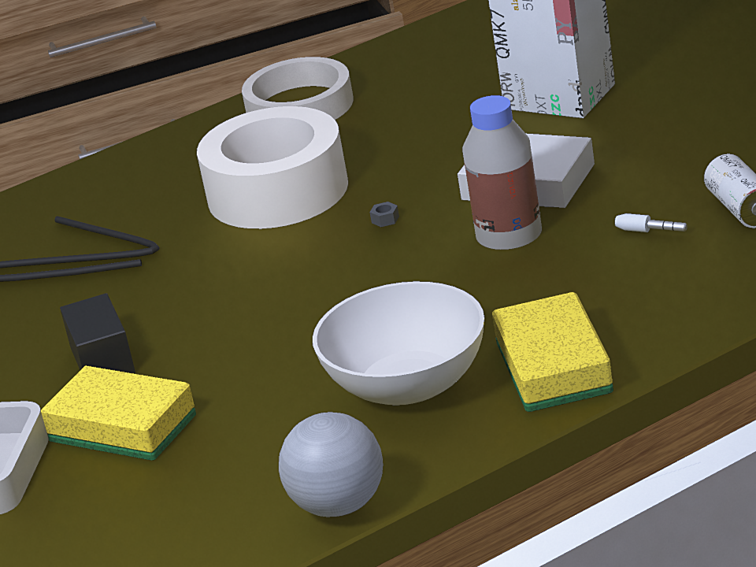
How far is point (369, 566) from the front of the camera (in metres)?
1.487

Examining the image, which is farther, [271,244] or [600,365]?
[271,244]

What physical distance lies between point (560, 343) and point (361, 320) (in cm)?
15.0

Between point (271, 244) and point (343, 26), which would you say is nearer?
point (271, 244)

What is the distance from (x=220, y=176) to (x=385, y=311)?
24.5 centimetres

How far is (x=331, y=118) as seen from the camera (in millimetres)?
1873

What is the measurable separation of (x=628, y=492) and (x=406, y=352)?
529 millimetres

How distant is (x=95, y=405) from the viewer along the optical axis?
160.0cm

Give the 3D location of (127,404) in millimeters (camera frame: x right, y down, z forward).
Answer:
(-172, 83, 1596)

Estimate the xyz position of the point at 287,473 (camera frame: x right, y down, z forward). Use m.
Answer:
(-0.057, 0.120, 1.469)

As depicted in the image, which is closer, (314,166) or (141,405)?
(141,405)

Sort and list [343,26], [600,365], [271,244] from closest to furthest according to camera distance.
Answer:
1. [600,365]
2. [271,244]
3. [343,26]

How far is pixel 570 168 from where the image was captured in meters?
1.791

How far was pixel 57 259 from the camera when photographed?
1.835m

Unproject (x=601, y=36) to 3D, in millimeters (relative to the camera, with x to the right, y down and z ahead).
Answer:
(184, -203, 1916)

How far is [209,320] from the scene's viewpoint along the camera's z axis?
5.670ft

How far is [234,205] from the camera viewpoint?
183.3 cm

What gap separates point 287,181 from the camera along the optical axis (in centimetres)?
181.5

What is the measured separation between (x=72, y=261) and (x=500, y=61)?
390 mm

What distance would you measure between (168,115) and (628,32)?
4.693ft

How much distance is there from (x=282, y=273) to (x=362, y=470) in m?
0.339

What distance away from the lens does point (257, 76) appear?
2.017 m

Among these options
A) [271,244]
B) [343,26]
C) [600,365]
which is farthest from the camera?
[343,26]
